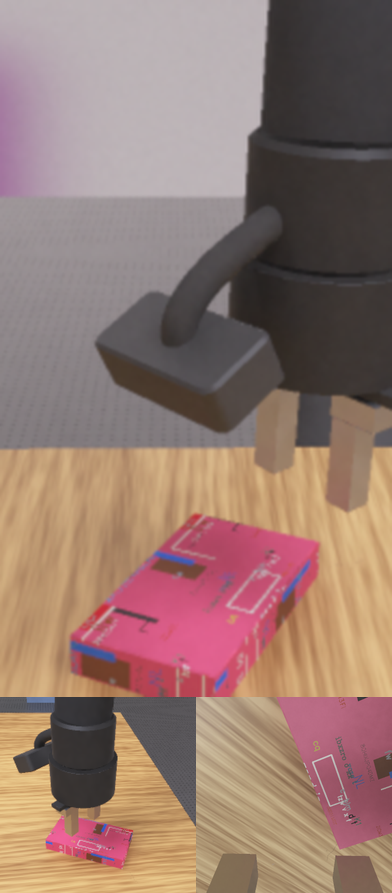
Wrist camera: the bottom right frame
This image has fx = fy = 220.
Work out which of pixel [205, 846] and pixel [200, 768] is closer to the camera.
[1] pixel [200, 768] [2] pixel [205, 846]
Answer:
1
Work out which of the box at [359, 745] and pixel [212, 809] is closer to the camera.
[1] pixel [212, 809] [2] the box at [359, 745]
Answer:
2
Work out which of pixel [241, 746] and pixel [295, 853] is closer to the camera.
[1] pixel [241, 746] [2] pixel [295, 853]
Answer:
1
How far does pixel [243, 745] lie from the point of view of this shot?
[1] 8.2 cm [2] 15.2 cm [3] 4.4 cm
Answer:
2
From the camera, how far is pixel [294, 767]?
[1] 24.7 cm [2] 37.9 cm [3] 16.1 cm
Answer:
3
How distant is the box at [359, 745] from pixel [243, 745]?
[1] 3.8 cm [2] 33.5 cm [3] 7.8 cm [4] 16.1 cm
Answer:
3
